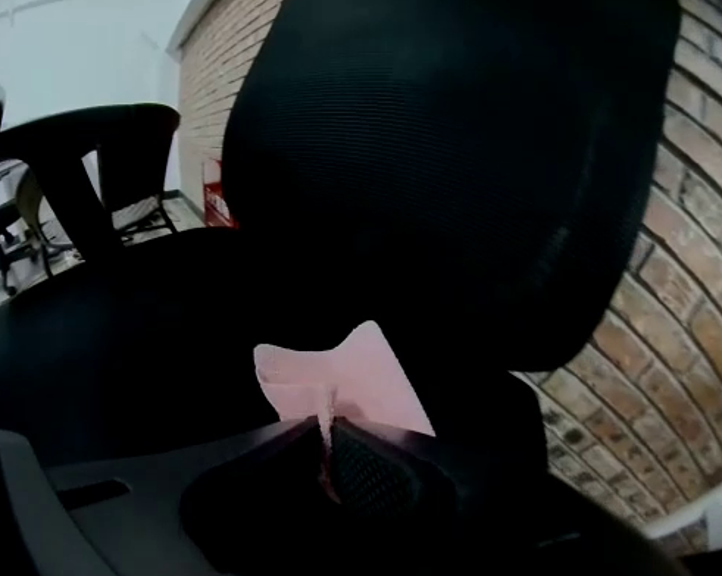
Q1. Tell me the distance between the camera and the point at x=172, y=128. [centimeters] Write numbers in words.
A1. forty-two centimetres

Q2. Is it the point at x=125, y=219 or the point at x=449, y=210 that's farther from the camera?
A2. the point at x=125, y=219

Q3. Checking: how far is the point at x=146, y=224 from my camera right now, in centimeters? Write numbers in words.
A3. forty-nine centimetres

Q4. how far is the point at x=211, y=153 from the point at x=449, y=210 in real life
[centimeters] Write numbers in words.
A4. one hundred thirty-five centimetres

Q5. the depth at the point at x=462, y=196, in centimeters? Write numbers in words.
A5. seventeen centimetres

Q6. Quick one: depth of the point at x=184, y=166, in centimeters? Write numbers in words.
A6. one hundred thirty-eight centimetres

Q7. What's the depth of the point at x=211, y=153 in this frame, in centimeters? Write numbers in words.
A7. ninety-five centimetres

